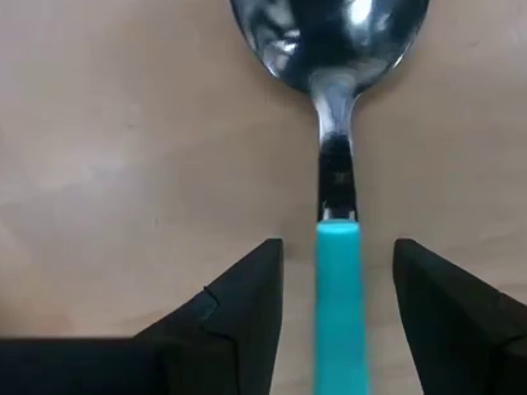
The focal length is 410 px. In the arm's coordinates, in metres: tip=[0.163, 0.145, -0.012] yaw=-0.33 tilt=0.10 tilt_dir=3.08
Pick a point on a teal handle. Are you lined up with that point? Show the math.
Teal handle: at (334, 324)
Where the gripper would land: (345, 261)
Offset right in the image ≈ -0.002 m
Offset up in the image ≈ -0.006 m
Image right, in the arm's axes = (cos(yaw), sin(yaw)) = (cos(-0.33), sin(-0.33)) = (0.946, -0.324)
Image up, in the arm's axes = (-sin(yaw), cos(yaw)) = (0.324, 0.946)
Move = offset right × image right + offset up × image up = -0.002 × (0.946, -0.324) + (-0.006) × (0.324, 0.946) = (-0.004, -0.005) m
Goal = tip + move = (0.163, 0.145) + (-0.004, -0.005) = (0.159, 0.140) m
Distance to move = √((-0.004)² + (-0.005)²) = 0.006 m
Lined up (within 0.02 m)? 0.006 < 0.02, so yes
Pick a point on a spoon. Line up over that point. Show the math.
Spoon: at (327, 11)
Where the gripper would land: (345, 261)
Offset right in the image ≈ -0.004 m
Offset up in the image ≈ 0.061 m
Image right, in the arm's axes = (cos(yaw), sin(yaw)) = (cos(-0.33), sin(-0.33)) = (0.946, -0.324)
Image up, in the arm's axes = (-sin(yaw), cos(yaw)) = (0.324, 0.946)
Move = offset right × image right + offset up × image up = -0.004 × (0.946, -0.324) + 0.061 × (0.324, 0.946) = (0.016, 0.059) m
Goal = tip + move = (0.163, 0.145) + (0.016, 0.059) = (0.179, 0.204) m
Distance to move = √(0.016² + 0.059²) = 0.061 m
Lined up before the move (within 0.02 m)? 0.061 ≥ 0.02, so no
